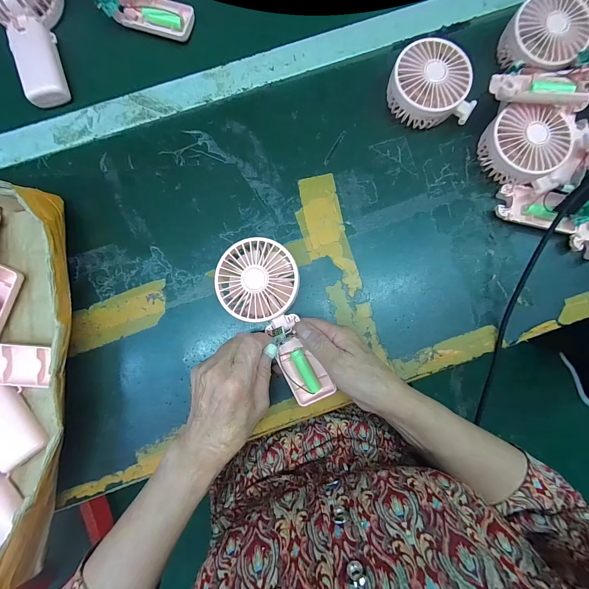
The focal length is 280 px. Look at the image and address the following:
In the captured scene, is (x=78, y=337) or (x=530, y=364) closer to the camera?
(x=78, y=337)

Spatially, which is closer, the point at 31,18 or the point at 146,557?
the point at 146,557

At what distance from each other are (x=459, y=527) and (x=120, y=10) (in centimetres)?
62.7

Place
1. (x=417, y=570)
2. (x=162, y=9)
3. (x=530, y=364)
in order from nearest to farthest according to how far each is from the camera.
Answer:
(x=417, y=570) → (x=162, y=9) → (x=530, y=364)

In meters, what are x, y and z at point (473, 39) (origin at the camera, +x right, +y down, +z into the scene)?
(0.234, -0.333, 0.364)

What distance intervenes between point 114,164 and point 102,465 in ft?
1.155

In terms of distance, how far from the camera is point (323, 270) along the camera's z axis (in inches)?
13.11

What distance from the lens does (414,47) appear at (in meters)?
0.314

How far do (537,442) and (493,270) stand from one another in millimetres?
1396

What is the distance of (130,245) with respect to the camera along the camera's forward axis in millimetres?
332

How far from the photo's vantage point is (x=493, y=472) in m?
0.259

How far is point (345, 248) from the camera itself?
13.20 inches

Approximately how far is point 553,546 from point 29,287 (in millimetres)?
555

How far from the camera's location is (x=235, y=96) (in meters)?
0.347

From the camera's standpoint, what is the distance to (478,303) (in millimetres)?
334

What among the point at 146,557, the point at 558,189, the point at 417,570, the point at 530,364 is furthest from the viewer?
the point at 530,364

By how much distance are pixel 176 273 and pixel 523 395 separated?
1.530 meters

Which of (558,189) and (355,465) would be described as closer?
(355,465)

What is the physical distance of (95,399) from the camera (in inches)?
12.51

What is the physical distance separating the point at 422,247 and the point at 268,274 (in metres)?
0.193

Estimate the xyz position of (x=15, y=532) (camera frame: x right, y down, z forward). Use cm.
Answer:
(-24.7, 21.0, 24.7)

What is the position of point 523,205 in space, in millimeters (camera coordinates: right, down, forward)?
(277, -108, 337)

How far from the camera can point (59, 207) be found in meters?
0.306
